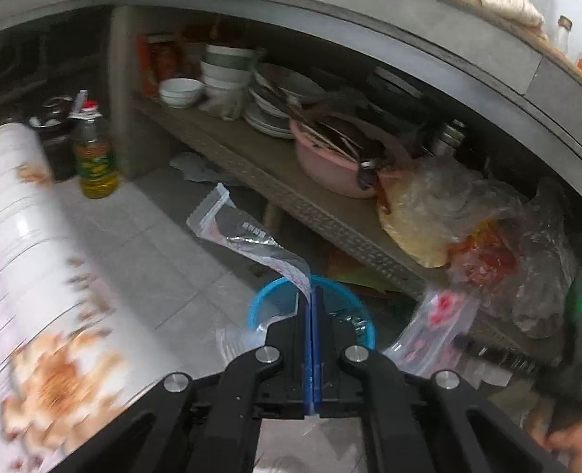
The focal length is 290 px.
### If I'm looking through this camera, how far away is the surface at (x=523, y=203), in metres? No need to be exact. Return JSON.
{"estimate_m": 0.35}

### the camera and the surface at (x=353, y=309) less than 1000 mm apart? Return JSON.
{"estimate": true}

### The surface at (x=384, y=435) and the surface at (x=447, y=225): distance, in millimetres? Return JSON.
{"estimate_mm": 467}

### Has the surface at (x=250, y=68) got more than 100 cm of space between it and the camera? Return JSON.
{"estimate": false}

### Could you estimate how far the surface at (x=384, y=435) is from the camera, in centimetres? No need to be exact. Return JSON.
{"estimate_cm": 5}

